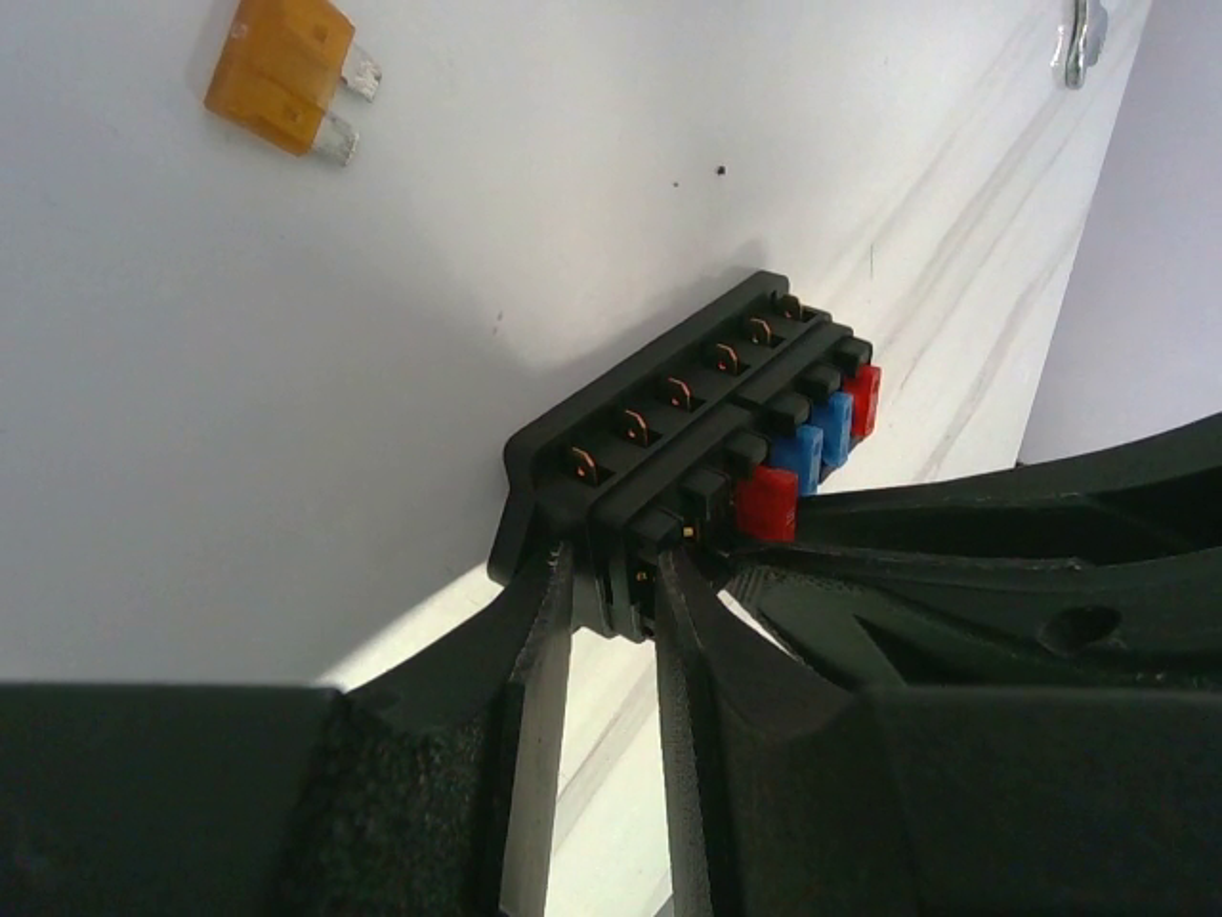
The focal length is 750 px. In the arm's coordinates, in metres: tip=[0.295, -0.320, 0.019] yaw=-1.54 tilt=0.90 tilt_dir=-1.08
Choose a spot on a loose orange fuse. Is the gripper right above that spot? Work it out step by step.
Loose orange fuse: pixel (287, 77)
Where the gripper would land: (581, 551)
Gap right in the picture ≈ -0.036 m
Gap up in the picture ≈ 0.086 m
Picture right, in the arm's axes = (cos(yaw), sin(yaw)) = (cos(-1.54), sin(-1.54)) = (0.031, -1.000)
Picture up, in the arm's axes = (-sin(yaw), cos(yaw)) = (1.000, 0.031)
Move = gap right × picture right + gap up × picture up = -0.036 × (0.031, -1.000) + 0.086 × (1.000, 0.031) = (0.085, 0.039) m
Goal = tip + move = (0.295, -0.320) + (0.085, 0.039) = (0.380, -0.281) m
Distance to move = √(0.085² + 0.039²) = 0.094 m
Lined up (within 0.02 m)? 0.094 ≥ 0.02, so no
